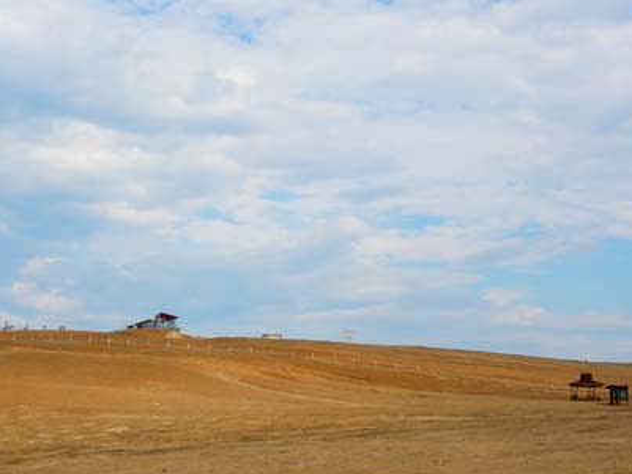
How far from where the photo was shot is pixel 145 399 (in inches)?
2268

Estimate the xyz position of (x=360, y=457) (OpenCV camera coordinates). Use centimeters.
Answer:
(150, 790, 3632)

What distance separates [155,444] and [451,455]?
12.4m

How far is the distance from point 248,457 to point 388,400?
26703 mm

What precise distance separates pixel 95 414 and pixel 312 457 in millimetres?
17081

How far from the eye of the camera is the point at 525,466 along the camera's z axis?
33756 millimetres

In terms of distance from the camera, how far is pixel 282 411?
51.8 metres

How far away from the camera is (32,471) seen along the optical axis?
34.5 m

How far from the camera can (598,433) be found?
43548 mm

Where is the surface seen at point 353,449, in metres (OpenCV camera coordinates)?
(1.34, 8.01, 38.13)

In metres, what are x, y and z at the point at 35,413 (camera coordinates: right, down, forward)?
(-14.08, 8.89, 49.32)

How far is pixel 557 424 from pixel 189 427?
16728 mm

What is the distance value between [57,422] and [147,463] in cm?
1189

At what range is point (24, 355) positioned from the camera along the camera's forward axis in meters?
77.2

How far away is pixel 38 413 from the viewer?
49.3 m

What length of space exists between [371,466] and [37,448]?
14.8m

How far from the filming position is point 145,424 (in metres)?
46.1

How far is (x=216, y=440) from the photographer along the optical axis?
139ft
